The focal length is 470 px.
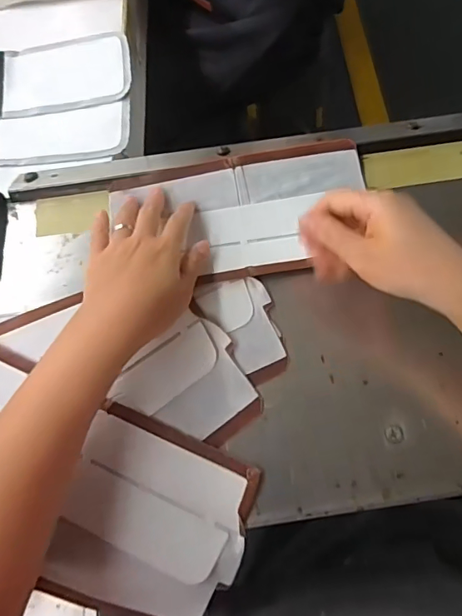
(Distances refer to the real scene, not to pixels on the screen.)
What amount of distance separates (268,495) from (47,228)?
28.7 cm

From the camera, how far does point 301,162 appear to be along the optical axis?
418mm

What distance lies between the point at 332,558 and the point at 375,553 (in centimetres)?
4.0

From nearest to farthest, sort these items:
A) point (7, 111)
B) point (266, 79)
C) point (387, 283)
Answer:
point (387, 283), point (7, 111), point (266, 79)

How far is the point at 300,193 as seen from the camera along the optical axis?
415 millimetres

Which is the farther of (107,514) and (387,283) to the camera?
(107,514)

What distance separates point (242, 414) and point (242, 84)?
1135mm

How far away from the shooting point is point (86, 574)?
34.2 centimetres

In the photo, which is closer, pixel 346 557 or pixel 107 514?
pixel 107 514

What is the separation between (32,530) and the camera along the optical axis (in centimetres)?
29.8

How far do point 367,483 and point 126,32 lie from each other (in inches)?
25.58

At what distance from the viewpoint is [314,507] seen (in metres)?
0.344

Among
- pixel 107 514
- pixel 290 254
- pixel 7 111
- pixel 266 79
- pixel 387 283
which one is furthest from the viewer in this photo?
pixel 266 79

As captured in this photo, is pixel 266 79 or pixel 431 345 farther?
pixel 266 79

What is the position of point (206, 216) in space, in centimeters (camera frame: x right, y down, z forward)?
(-2.1, -8.2, 41.1)

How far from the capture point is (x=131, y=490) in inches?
13.76

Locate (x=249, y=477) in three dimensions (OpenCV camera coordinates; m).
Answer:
(0.012, 0.113, 0.346)

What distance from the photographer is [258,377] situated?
14.56 inches

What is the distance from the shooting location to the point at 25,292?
40.1 cm

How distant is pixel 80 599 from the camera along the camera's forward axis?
348 millimetres

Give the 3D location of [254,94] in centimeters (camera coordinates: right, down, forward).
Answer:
(6.7, -60.9, 127.5)

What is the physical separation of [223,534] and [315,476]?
2.87 inches

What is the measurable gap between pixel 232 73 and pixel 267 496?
0.788 metres
